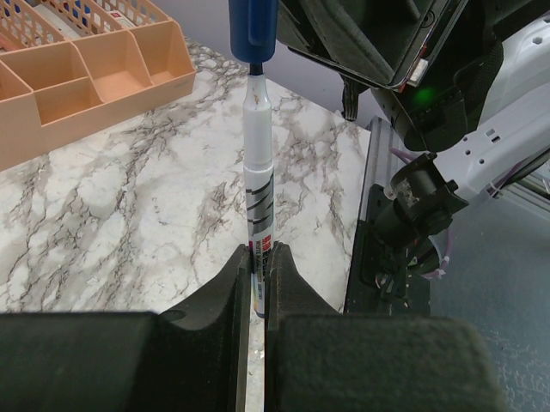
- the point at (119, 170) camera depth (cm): 42.3
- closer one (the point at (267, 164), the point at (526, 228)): point at (267, 164)
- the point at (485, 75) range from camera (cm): 23.2
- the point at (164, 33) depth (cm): 49.9
